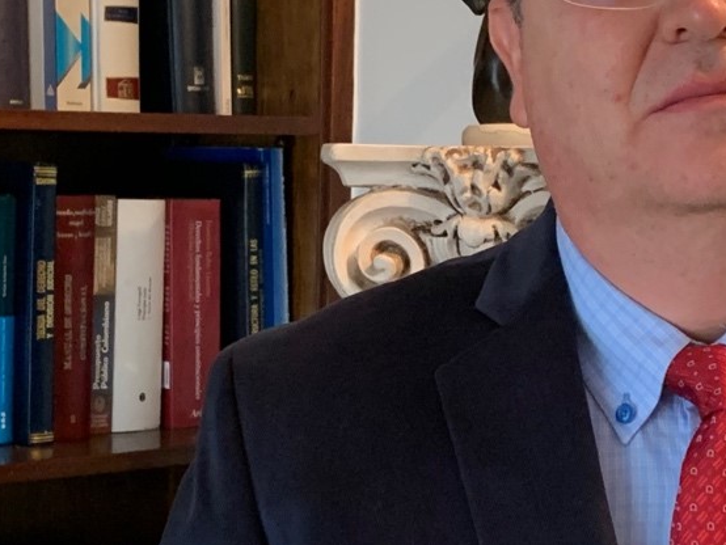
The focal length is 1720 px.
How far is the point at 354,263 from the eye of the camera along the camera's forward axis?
1.83 m

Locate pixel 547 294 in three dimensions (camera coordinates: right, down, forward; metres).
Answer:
(0.13, 0.02, 1.23)

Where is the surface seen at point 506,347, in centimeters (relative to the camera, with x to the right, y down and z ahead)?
(10, 5, 120)

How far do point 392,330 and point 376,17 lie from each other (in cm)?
122

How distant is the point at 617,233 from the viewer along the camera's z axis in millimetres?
1170

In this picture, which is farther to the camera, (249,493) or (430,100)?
(430,100)

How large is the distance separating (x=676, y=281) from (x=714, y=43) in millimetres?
165

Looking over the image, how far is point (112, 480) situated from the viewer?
2.62m

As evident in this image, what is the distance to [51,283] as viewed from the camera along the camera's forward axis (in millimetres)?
2251

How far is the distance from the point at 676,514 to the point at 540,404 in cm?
12

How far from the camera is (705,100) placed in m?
1.12

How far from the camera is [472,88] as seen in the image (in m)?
2.03

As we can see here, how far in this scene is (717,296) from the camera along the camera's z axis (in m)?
1.18

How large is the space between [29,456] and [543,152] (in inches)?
45.0

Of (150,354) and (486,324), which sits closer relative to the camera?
(486,324)

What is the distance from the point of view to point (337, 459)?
1.19m

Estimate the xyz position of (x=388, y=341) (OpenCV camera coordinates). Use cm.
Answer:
(2, 5, 126)

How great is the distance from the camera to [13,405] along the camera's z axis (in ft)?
7.37

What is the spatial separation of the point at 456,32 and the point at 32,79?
563 millimetres

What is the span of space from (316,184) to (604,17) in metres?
1.26

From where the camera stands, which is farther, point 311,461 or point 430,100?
point 430,100
